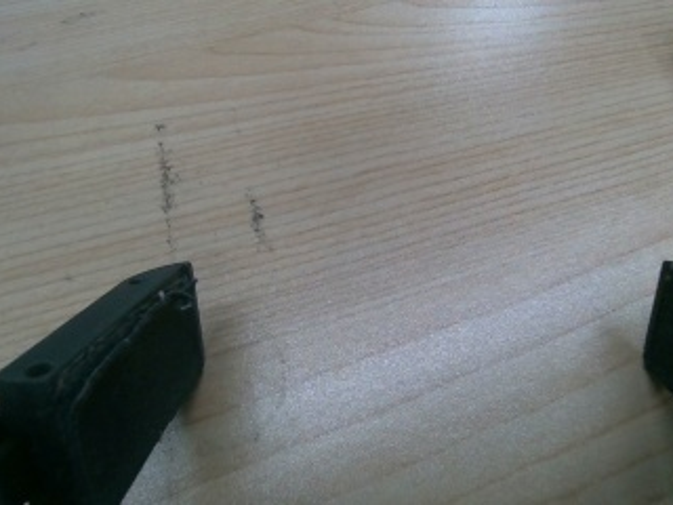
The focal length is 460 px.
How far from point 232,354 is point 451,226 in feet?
0.191

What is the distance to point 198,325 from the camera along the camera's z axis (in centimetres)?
9.1

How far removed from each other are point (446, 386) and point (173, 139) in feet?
0.313

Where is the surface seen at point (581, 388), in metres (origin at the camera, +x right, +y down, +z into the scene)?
(0.050, 0.028, 0.089)

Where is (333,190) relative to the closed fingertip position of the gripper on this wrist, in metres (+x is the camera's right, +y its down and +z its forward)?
(-0.020, -0.023, 0.004)

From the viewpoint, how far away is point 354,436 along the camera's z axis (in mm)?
90

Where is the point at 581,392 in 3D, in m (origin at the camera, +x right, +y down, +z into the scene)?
(0.050, 0.029, 0.089)

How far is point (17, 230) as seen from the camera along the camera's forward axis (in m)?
0.119

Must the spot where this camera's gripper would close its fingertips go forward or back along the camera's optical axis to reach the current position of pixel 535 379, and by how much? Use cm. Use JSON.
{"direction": "back", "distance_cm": 2.1}

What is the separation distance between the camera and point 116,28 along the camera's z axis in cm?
15.1

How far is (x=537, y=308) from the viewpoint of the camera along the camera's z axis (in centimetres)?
9.8

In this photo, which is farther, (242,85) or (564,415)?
(242,85)

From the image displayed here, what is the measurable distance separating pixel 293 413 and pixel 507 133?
0.089 m

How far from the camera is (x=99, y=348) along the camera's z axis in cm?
6.4

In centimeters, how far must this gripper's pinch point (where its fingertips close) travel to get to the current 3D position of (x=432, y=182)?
2.6

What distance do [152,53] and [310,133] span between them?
0.196 ft

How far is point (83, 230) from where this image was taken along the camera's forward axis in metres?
0.118

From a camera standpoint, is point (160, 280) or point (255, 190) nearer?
point (160, 280)

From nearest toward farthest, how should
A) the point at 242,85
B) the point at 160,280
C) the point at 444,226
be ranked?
the point at 160,280, the point at 444,226, the point at 242,85

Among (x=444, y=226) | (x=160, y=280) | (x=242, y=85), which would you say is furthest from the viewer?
(x=242, y=85)

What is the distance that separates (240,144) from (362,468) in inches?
3.39

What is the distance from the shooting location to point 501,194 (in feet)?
0.366

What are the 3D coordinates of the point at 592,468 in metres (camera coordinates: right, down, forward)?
(0.049, 0.041, 0.083)

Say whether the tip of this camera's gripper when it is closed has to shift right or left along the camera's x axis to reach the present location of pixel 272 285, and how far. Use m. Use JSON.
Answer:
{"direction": "left", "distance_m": 0.034}

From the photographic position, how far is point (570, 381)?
0.296 feet

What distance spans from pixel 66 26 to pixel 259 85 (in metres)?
0.070
